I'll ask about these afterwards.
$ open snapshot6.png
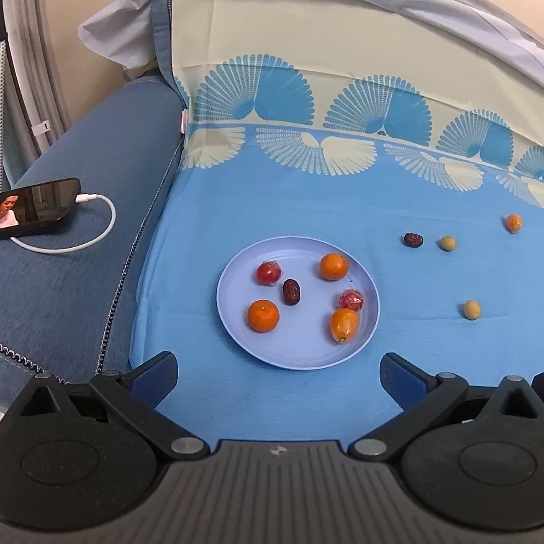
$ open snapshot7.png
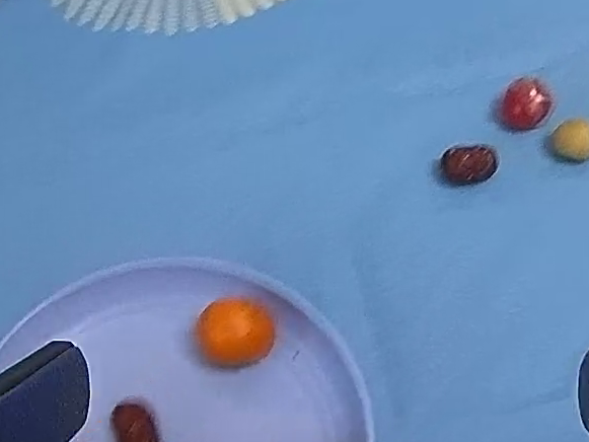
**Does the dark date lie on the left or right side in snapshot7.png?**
Left.

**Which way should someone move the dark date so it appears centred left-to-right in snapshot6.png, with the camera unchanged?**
Left.

